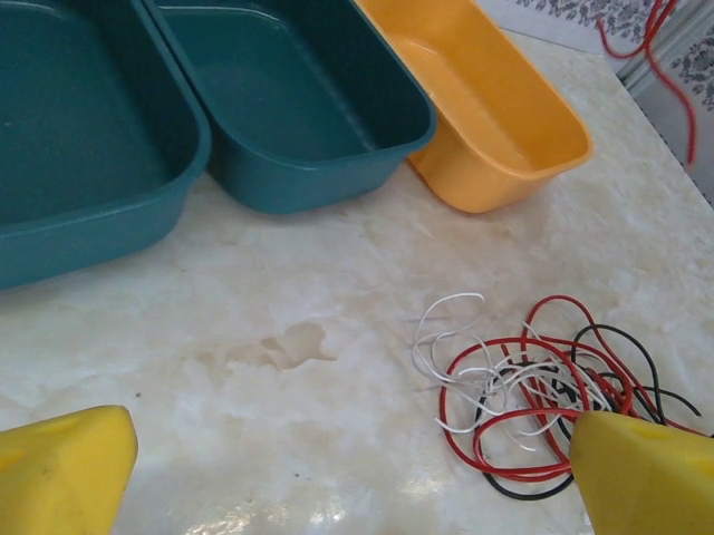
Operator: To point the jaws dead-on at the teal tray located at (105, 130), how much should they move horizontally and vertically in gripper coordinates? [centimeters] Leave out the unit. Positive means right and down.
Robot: [-15.7, -3.1]
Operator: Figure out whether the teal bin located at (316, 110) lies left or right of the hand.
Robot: left
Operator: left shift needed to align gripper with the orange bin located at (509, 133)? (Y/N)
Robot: N
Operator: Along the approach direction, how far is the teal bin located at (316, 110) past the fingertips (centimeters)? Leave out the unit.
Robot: 31.5
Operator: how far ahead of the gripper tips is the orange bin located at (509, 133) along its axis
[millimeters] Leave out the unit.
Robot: 392
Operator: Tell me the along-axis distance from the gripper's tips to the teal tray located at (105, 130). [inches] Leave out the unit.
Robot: 8.5
